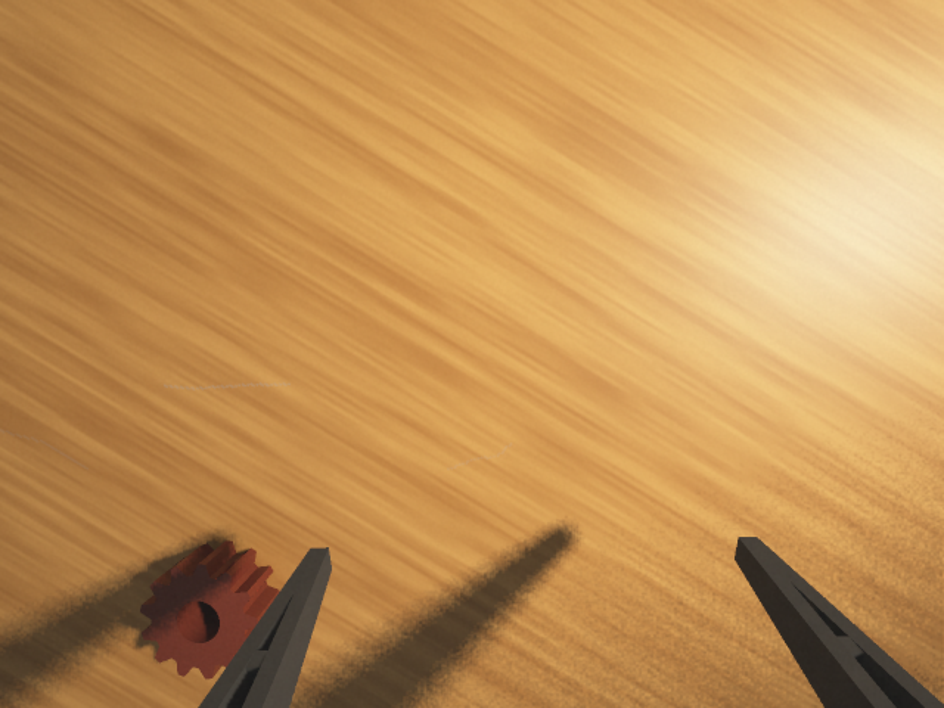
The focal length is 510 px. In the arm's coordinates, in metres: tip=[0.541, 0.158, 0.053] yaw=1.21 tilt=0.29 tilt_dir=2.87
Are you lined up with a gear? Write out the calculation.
Gear: pixel (198, 621)
Spot straight below the gripper: (521, 492)
Gap right in the image ≈ -0.086 m
Gap up in the image ≈ -0.030 m
Image right, in the arm's axes = (cos(yaw), sin(yaw)) = (cos(1.21), sin(1.21)) = (0.353, 0.936)
Image up, in the arm's axes = (-sin(yaw), cos(yaw)) = (-0.936, 0.353)
Move = gap right × image right + gap up × image up = -0.086 × (0.353, 0.936) + (-0.030) × (-0.936, 0.353) = (-0.002, -0.091) m
Goal = tip + move = (0.541, 0.158) + (-0.002, -0.091) = (0.539, 0.067) m
Distance to move = √((-0.002)² + (-0.091)²) = 0.091 m
Lined up (within 0.02 m)? 0.091 ≥ 0.02, so no
